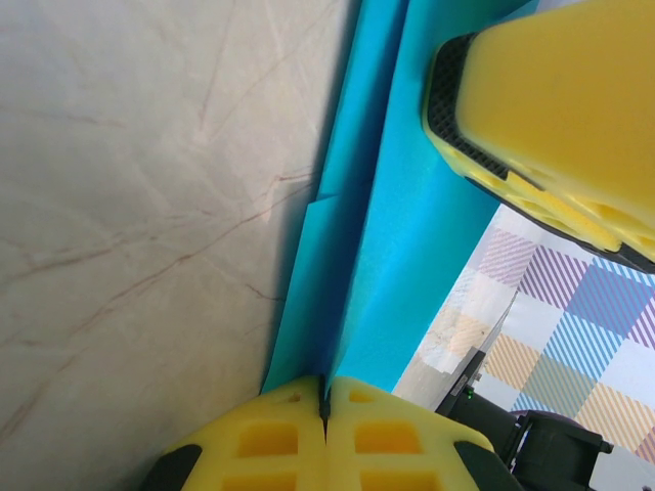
Quick one: the surface at <430, 71> or the surface at <117, 80>, which is farther out from the camera?
the surface at <430, 71>
What depth would a depth sensor at the camera report for the paper at pixel <409, 205>?
85 mm
Which one is farther, camera-wise: the surface at <435, 296> or the surface at <336, 400>?
the surface at <435, 296>
Give the range difference of the surface at <448, 300> relative to the surface at <367, 243>.
122 mm
How far is the surface at <415, 43> from me, looking through this camera?
63 mm
Give an estimate of the distance between the surface at <415, 43> and the paper at pixel <409, 205>.
33 mm
I want to know how far the surface at <435, 296> is from the surface at <367, 243>.
43 mm
